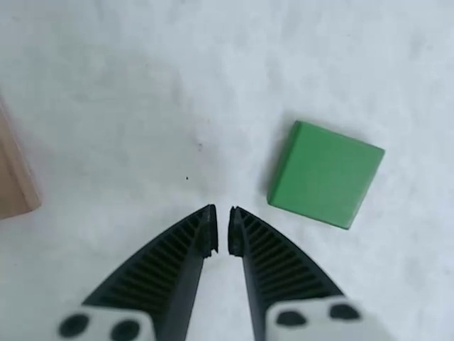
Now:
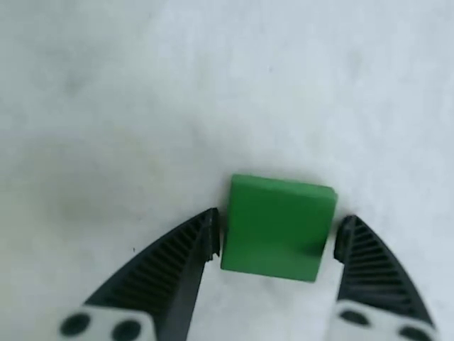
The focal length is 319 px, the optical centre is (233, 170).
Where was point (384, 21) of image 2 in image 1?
[441, 28]
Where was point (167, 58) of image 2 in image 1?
[265, 17]
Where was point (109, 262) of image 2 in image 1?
[158, 194]
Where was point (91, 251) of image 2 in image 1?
[145, 179]
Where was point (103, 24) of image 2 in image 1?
out of view
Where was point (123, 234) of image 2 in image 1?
[179, 169]
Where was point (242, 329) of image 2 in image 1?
hidden
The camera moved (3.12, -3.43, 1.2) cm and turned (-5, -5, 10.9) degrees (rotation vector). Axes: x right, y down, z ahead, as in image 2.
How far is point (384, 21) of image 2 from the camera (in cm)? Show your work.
In image 1: (441, 28)
Lens distortion: small
Without the rotation = (441, 28) rotated by (5, 5, -10.9) degrees = (458, -62)
Parallax in y = -62 - 21 = -83 px
Pixels from centre = -62 - 170 = -232 px
Depth = (focal length × move down - pixels from centre × move ahead) / parallax = (319 × (-3.43) - (-232) × 1.2) / (-83) = (-1094.17 - (-278.4)) / (-83) = -815.77 / (-83) = 9.8 cm
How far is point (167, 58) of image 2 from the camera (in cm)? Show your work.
In image 1: (265, 17)
Lens distortion: small
Without the rotation = (265, 17) rotated by (5, 5, -10.9) degrees = (261, -27)
Parallax in x = 261 - 167 = 94 px
Pixels from centre = 261 - 233 = 28 px
Depth = (focal length × move right - pixels from centre × move ahead) / parallax = (319 × 3.12 - 28 × 1.2) / 94 = (995.28 - 33.6) / 94 = 961.68 / 94 = 10.2 cm
